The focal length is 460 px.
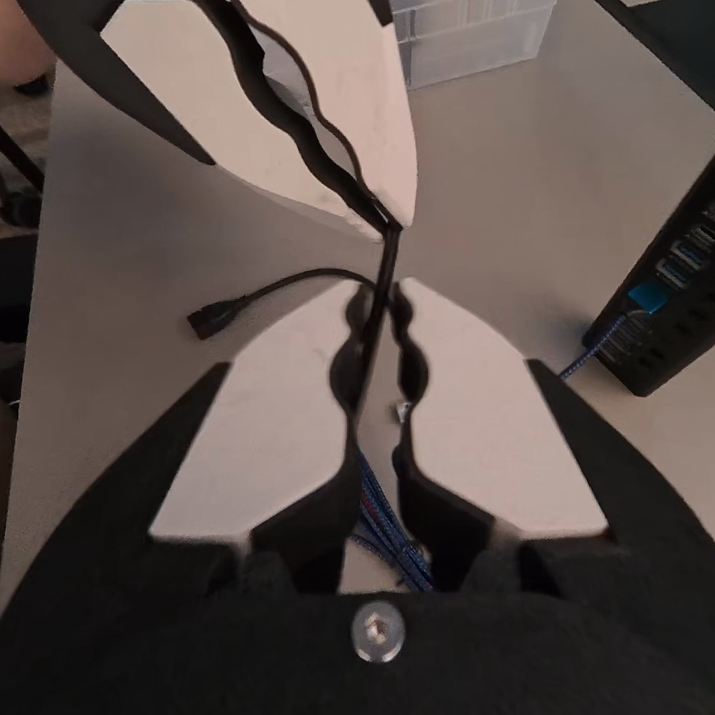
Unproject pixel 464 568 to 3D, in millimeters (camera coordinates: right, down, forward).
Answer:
(17, 32, 75)

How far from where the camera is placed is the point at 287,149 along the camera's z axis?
4.88 inches

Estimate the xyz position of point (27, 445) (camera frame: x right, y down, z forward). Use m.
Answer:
(-0.199, 0.050, 0.300)

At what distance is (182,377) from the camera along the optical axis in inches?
12.13

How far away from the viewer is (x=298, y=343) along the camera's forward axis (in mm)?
102

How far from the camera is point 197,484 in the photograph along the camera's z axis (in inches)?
2.95

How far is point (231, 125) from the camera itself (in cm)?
12.2

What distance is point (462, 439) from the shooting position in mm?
79

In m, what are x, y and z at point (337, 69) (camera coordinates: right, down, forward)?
(-0.005, -0.073, 0.109)

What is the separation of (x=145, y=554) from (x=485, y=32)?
1.514 feet

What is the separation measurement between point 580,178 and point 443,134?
122mm

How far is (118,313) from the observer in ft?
1.097

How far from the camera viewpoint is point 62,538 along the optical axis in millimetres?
69

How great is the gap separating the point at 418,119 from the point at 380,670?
426 millimetres

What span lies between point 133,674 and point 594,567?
0.180 ft

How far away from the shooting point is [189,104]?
4.74 inches
